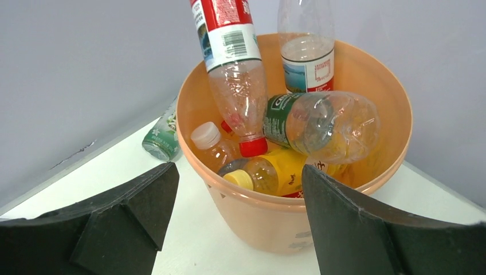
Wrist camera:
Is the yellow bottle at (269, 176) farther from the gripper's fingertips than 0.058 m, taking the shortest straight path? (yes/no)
Yes

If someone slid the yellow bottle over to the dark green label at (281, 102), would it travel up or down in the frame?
up

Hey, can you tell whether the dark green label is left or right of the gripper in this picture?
right

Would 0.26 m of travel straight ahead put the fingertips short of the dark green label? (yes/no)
No

